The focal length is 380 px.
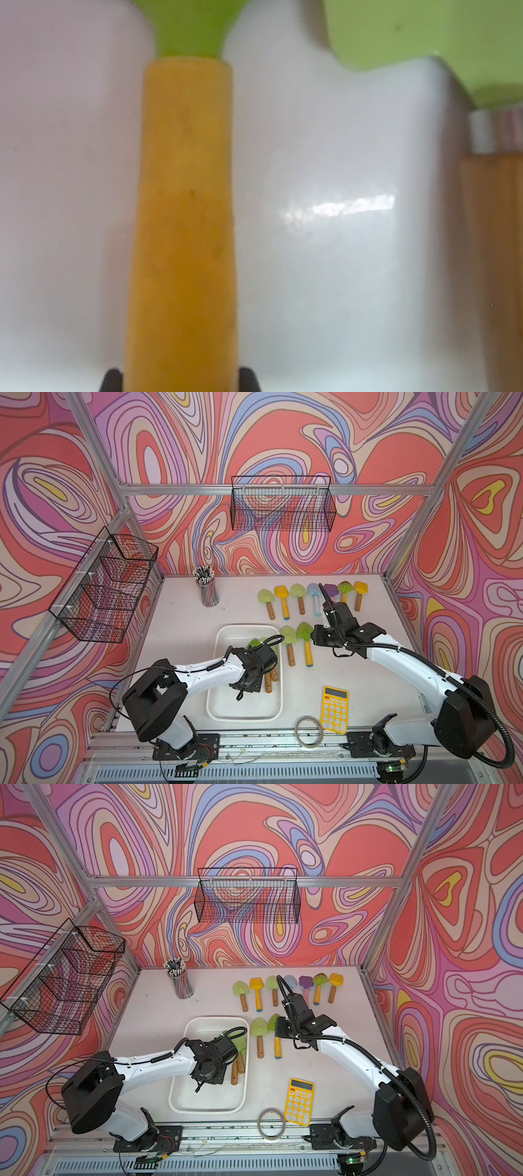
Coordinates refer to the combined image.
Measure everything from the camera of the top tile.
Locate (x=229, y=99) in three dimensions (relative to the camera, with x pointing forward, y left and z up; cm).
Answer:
(7.5, 0.7, 1.8)

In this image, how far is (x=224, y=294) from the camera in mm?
74

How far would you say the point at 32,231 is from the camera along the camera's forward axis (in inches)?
3.44

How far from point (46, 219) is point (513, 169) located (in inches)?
3.87

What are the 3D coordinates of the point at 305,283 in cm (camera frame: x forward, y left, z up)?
(10.2, -1.0, -2.0)

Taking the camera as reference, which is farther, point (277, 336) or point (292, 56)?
point (277, 336)

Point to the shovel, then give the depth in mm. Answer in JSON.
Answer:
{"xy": [179, 228], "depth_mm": 70}

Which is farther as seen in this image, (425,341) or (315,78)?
(425,341)

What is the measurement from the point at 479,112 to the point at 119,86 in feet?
0.238

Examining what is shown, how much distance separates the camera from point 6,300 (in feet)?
0.304

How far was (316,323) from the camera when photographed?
4.18 inches

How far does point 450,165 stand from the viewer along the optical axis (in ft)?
0.312

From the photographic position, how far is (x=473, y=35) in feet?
0.267

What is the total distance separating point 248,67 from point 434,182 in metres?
0.047

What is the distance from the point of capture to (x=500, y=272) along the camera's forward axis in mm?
89

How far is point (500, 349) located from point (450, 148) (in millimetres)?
39

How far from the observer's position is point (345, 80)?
0.086m
